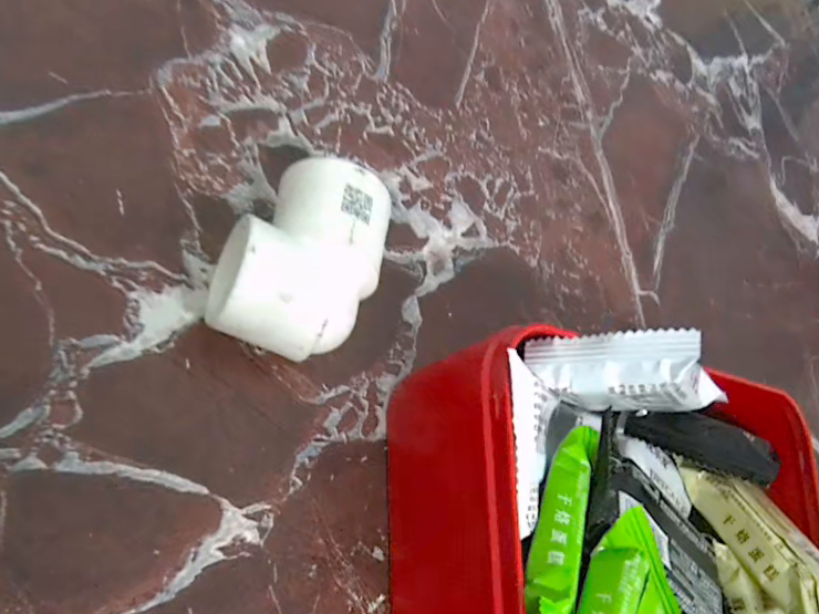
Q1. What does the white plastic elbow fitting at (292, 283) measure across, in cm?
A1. About 4.6 cm.

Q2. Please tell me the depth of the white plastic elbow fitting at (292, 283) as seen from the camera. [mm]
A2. Roughly 217 mm from the viewpoint.

